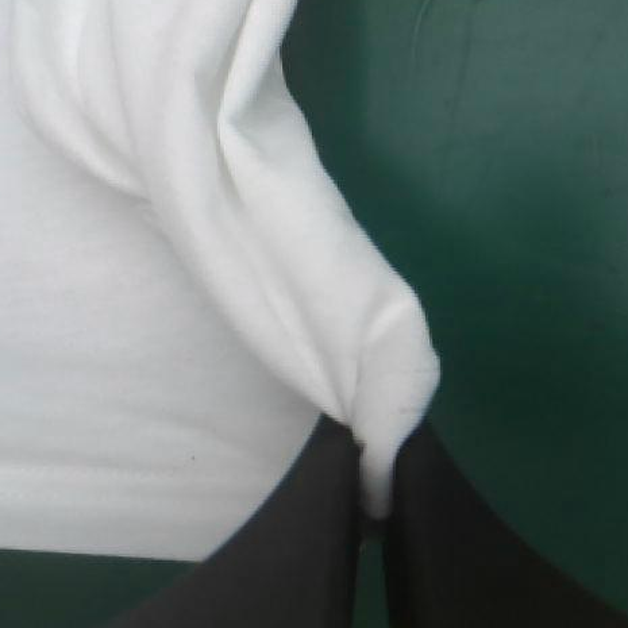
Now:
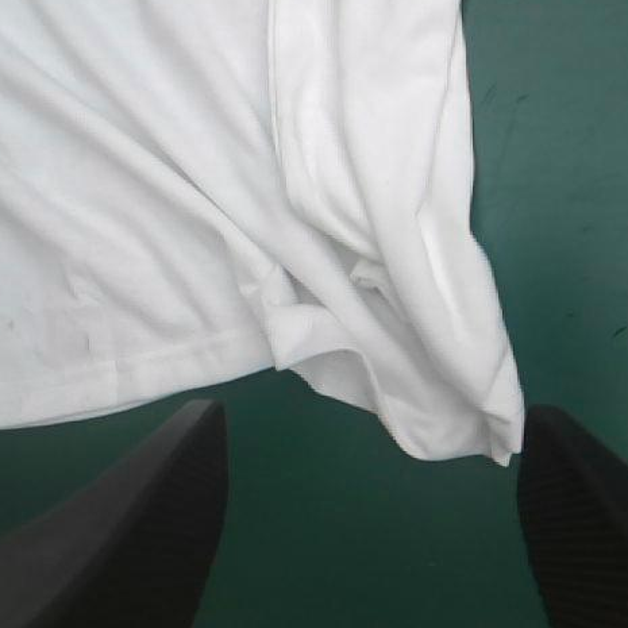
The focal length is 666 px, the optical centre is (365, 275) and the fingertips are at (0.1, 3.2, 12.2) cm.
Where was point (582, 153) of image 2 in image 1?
[588, 69]
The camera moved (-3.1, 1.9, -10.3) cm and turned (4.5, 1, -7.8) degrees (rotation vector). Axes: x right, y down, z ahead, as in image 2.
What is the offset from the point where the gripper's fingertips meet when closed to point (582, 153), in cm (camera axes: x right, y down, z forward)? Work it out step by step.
Same point in image 1: (588, 69)
Lens distortion: small
Without the rotation = (588, 69) rotated by (-4.5, -1, 7.8) degrees = (593, 156)
Disparity in x = 593 − 582 = 11 px
Pixels from centre = 593 − 365 = 228 px
Depth = (focal length × move right − pixels from centre × move ahead) / disparity = (666 × (-3.1) − 228 × (-10.3)) / 11 = (-2064.6 − (-2348.4)) / 11 = 283.8 / 11 = 25.8 cm
Right of the camera = (x − centre x) × depth / focal length = (582 − 365) × 25.8 / 666 = 8.4 cm
Down from the camera = (y − centre y) × depth / focal length = (153 − 275) × 25.8 / 666 = -4.7 cm
From the fingertips = (right, down, depth) − fingertips = (8.4, -4.7, 25.8) − (0.1, 3.2, 12.2) = (8.3, -7.9, 13.6) cm
Between the fingers? no
